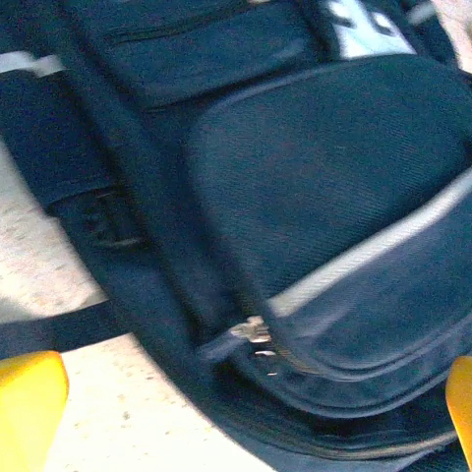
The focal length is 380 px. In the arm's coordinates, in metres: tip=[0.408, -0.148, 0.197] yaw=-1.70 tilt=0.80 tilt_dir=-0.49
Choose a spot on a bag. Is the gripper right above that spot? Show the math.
Bag: at (359, 196)
Going straight down, the gripper lands at: (185, 358)
Offset right in the image ≈ 0.084 m
Offset up in the image ≈ 0.085 m
Image right, in the arm's axes = (cos(yaw), sin(yaw)) = (cos(-1.70), sin(-1.70)) = (-0.129, -0.992)
Image up, in the arm's axes = (-sin(yaw), cos(yaw)) = (0.992, -0.129)
Move = offset right × image right + offset up × image up = 0.084 × (-0.129, -0.992) + 0.085 × (0.992, -0.129) = (0.073, -0.094) m
Target = tip + move = (0.408, -0.148) + (0.073, -0.094) = (0.481, -0.242) m
Distance to move = √(0.073² + (-0.094)²) = 0.119 m
Lined up (within 0.02 m)? 0.119 ≥ 0.02, so no
